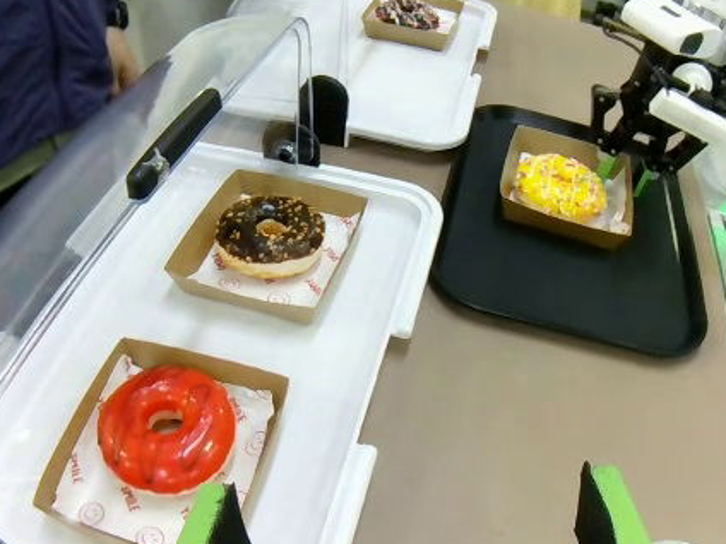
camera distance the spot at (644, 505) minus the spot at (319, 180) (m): -0.195
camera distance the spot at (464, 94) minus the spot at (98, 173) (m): 0.416
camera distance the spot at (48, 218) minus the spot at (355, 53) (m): -0.545
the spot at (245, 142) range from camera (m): 0.622
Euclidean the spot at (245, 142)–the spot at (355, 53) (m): 0.296
